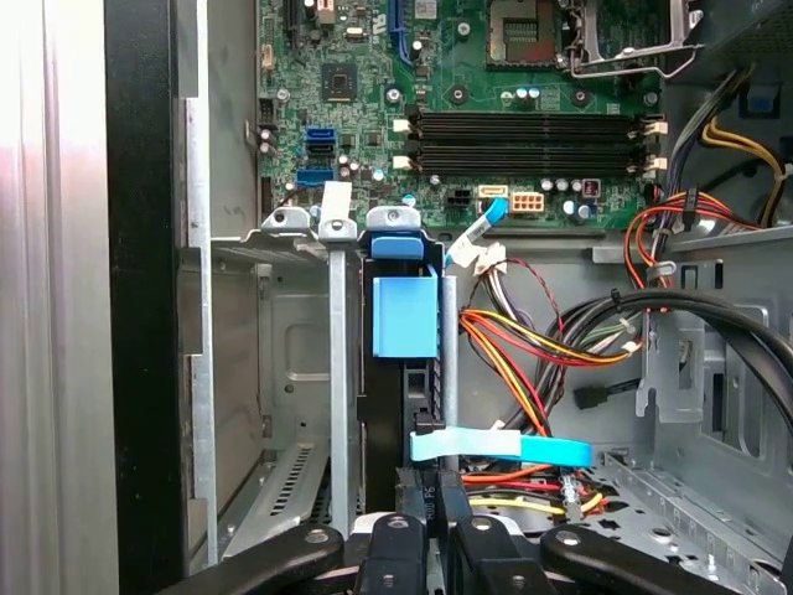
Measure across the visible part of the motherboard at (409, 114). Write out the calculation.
True span ≈ 23.6 cm
Opposite edges: (259, 114), (653, 114)
Span in pixels = 653 - 259 = 394 px
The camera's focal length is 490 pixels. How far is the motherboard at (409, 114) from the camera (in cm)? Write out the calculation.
Distance = focal length · true span / span in pixels = 490 · 23.6 / 394 = 29.4 cm
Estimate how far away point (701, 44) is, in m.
0.27
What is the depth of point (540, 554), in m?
0.10
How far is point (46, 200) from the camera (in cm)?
30.9
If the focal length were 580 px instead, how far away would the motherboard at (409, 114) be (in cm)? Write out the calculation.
Distance = focal length · true span / span in pixels = 580 · 23.6 / 394 = 34.7 cm
